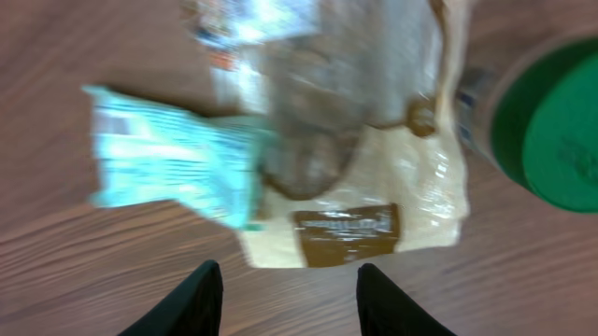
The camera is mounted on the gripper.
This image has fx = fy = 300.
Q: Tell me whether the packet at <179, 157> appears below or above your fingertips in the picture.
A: above
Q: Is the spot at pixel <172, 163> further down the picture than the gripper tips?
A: no
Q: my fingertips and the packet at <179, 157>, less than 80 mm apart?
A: no
